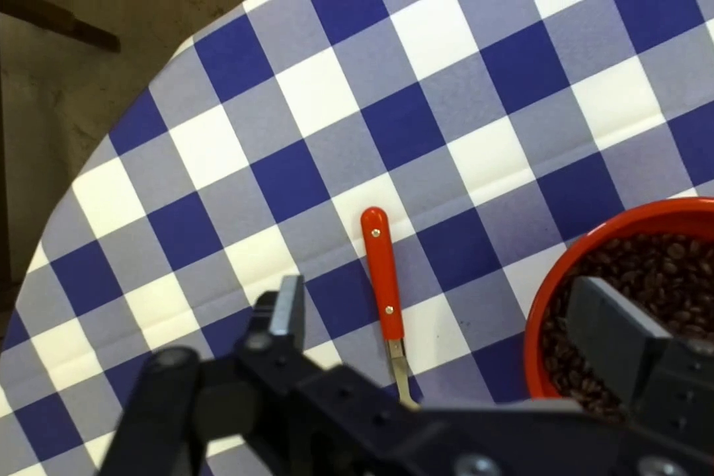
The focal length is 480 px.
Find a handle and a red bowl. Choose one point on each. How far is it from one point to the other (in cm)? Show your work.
Handle: pixel (373, 217), depth ≈ 30.6 cm
Red bowl: pixel (711, 219), depth ≈ 25.1 cm
Difference across the image ≈ 17.2 cm
Depth difference = 30.6 - 25.1 = 5.5 cm
Total distance = √(difference across the image² + depth difference²) = √(17.2² + 5.5²) = 18.1 cm
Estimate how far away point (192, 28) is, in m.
0.99
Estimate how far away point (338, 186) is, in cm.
31.6
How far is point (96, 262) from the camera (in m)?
0.34
